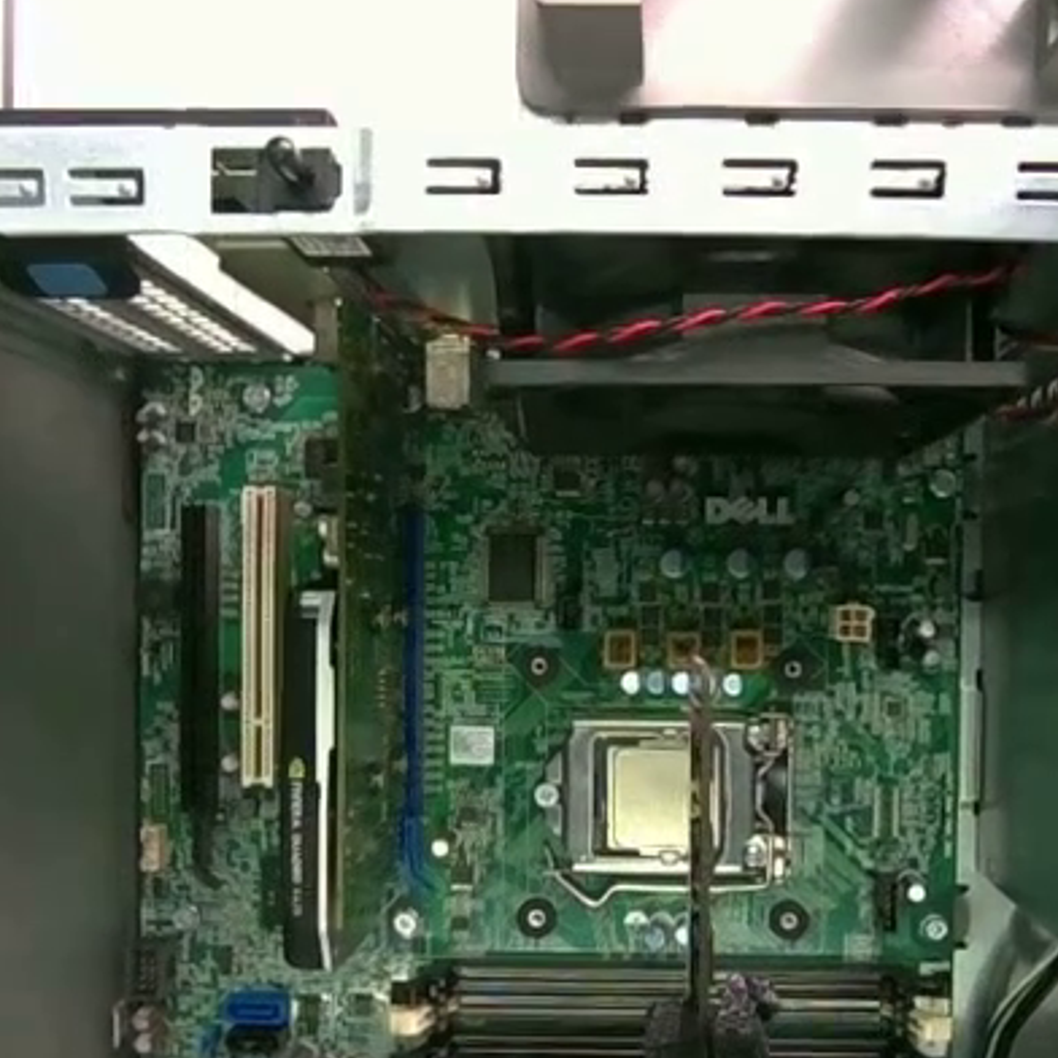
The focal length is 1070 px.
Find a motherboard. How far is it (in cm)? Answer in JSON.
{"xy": [433, 638], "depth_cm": 31.9}
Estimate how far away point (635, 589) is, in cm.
31.8
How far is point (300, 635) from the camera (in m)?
0.250
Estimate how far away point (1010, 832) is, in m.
0.301
